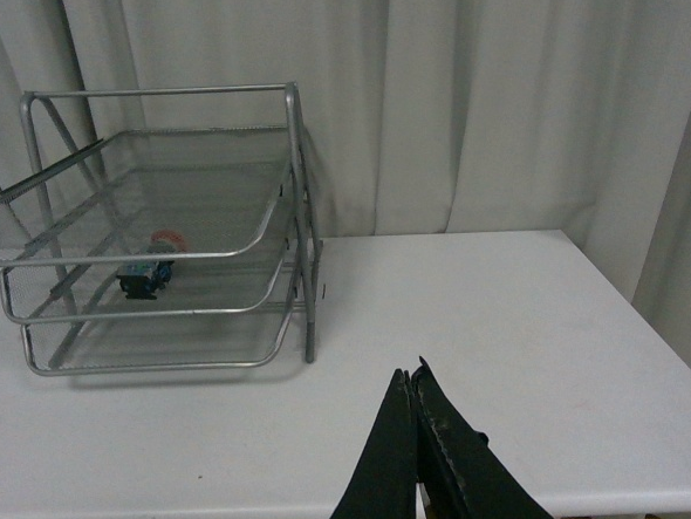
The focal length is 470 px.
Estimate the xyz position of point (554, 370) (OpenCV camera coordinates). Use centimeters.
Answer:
(22.1, 11.8, 48.5)

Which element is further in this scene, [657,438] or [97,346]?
[97,346]

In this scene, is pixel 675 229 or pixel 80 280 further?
pixel 675 229

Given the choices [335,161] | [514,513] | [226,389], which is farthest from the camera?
[335,161]

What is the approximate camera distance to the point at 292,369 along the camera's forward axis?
500 mm

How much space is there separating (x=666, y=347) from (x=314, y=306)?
0.40m

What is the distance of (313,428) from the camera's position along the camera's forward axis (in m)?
0.43

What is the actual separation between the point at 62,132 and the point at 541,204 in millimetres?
668

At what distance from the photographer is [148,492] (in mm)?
377

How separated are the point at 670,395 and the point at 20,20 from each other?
84.3 centimetres

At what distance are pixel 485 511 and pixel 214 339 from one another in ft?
1.70

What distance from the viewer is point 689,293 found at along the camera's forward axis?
693 millimetres

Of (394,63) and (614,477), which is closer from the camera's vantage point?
(614,477)

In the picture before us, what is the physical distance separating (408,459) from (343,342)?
1.544 feet

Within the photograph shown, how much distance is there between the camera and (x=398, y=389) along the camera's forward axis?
0.290 feet

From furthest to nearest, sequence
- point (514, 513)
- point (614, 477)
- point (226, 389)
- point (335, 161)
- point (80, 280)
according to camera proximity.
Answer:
point (335, 161)
point (80, 280)
point (226, 389)
point (614, 477)
point (514, 513)

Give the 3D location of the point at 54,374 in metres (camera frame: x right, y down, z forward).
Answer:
(-0.290, 0.115, 0.463)

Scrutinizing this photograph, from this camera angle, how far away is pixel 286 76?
0.63 m

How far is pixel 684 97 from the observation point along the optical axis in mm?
589

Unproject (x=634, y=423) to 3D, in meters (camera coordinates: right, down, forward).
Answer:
(0.267, 0.152, 0.419)

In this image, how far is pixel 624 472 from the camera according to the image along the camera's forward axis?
37.6cm

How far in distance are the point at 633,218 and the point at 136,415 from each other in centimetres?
70.2

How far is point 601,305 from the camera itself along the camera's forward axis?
0.58 meters
